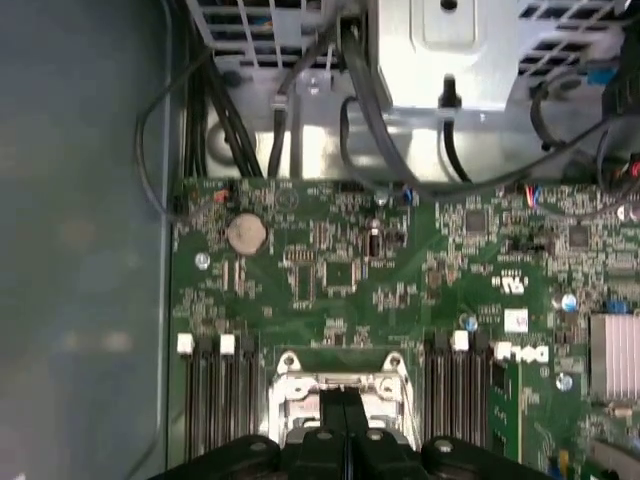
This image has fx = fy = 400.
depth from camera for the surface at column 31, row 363 Roughly 0.105 m.
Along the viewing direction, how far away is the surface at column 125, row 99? Its depth is about 0.158 m.
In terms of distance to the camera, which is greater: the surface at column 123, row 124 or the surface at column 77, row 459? Farther: the surface at column 123, row 124
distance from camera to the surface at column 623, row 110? Roughly 0.165 m from the viewpoint.
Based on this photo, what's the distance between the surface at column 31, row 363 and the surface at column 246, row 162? 0.146 m or so.
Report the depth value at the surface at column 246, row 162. The camera is 0.223 m from the surface at column 246, row 162.
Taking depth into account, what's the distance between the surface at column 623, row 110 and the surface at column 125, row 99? The distance is about 0.206 m.
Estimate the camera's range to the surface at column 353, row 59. Close to 0.144 m.
